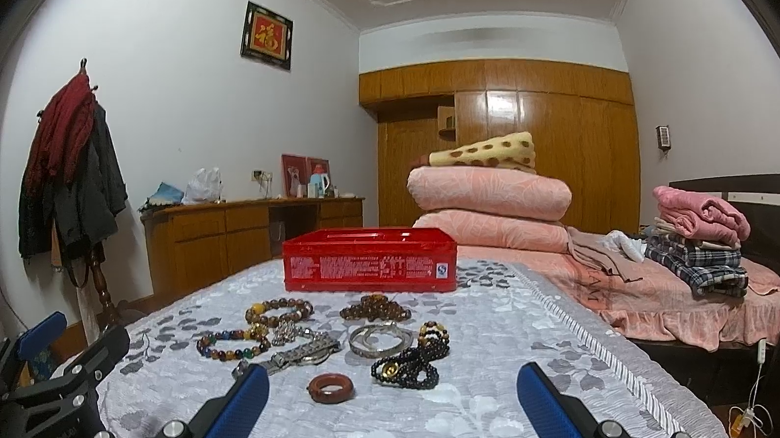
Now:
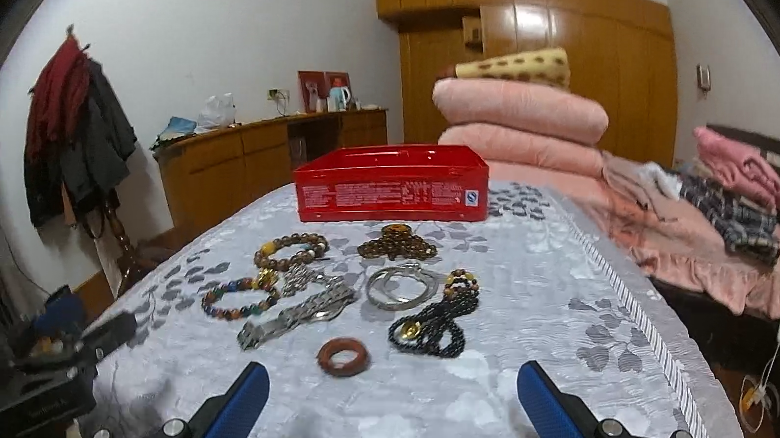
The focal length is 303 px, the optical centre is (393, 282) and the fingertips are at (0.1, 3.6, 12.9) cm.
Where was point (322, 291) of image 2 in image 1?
[309, 342]
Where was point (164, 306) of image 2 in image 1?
[158, 345]
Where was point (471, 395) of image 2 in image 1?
[447, 414]
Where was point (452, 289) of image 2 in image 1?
[426, 339]
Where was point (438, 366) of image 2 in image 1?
[416, 395]
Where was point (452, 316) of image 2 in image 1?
[426, 360]
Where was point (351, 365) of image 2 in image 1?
[338, 393]
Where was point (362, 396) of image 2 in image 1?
[349, 417]
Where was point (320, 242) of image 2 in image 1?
[306, 306]
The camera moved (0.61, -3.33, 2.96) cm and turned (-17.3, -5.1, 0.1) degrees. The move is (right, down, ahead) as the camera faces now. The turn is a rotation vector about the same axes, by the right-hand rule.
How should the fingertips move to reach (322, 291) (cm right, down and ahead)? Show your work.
Match in image 1: (309, 342)
Lens distortion: too large to triangulate
Depth by eye ≈ 24.3 cm
Right of the camera ≈ -5.9 cm
Down from the camera ≈ 0.7 cm
Offset = (right, down, depth) − fingertips = (-5.9, 0.7, 24.3) − (0.1, 3.6, 12.9) = (-6.0, -2.9, 11.4) cm
Between the fingers? no
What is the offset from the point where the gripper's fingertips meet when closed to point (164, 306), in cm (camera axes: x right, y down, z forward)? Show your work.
Match in image 1: (158, 345)
Lens distortion: too large to triangulate
Depth by eye ≈ 22.6 cm
Right of the camera ≈ -21.9 cm
Down from the camera ≈ 2.3 cm
Offset = (right, down, depth) − fingertips = (-21.9, 2.3, 22.6) − (0.1, 3.6, 12.9) = (-22.0, -1.3, 9.7) cm
Between the fingers? no
